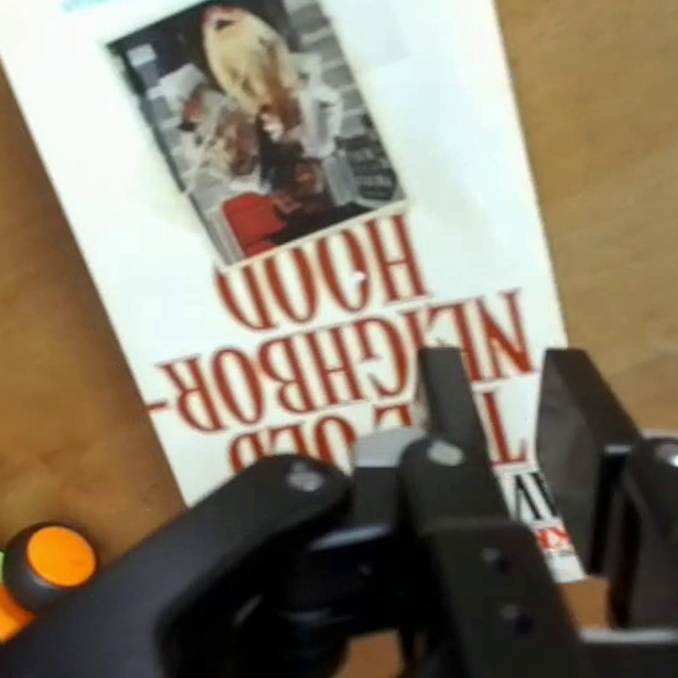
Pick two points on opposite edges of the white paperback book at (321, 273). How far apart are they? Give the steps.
True size ≈ 10.8 cm
Opposite edges: (116, 332), (538, 211)
Apparent size = sqrt((538 - 116)^2 + (332 - 211)^2) = 439 px
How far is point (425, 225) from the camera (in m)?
0.22
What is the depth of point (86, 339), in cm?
27.5
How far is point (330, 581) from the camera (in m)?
0.12
